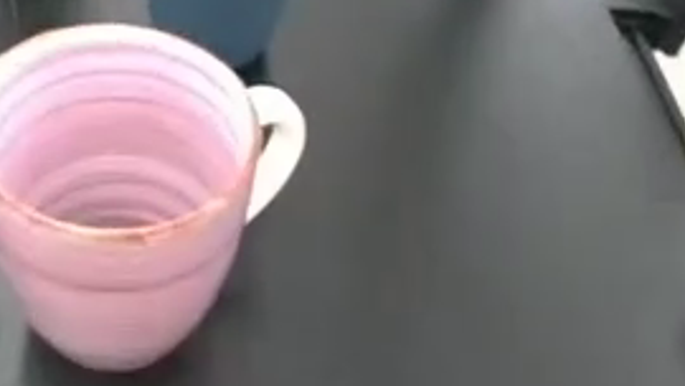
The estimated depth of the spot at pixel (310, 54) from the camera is 436 mm.
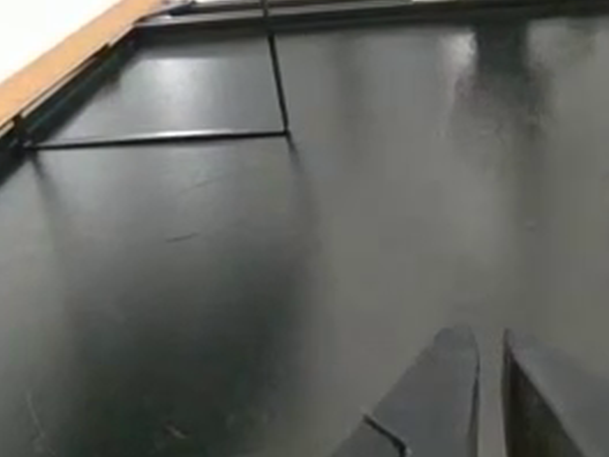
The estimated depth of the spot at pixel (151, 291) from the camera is 405 mm.
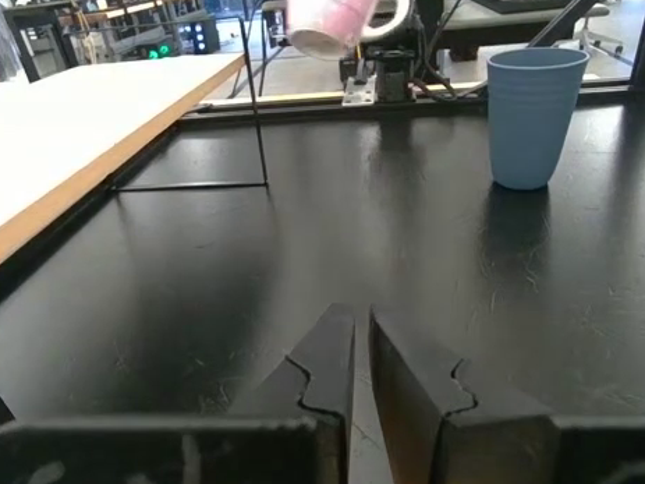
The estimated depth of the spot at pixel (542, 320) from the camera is 304 mm.
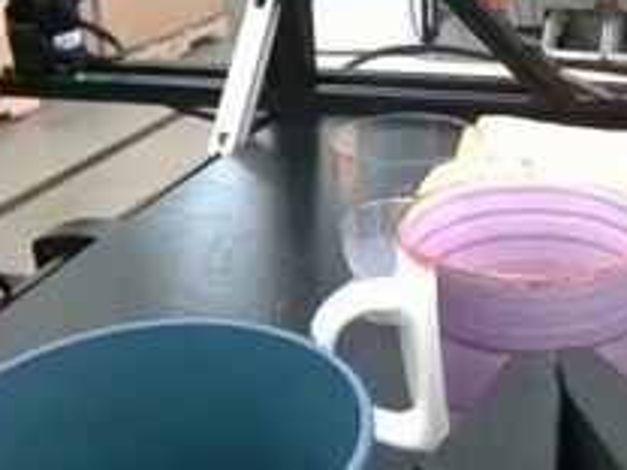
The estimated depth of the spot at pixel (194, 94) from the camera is 852 mm.
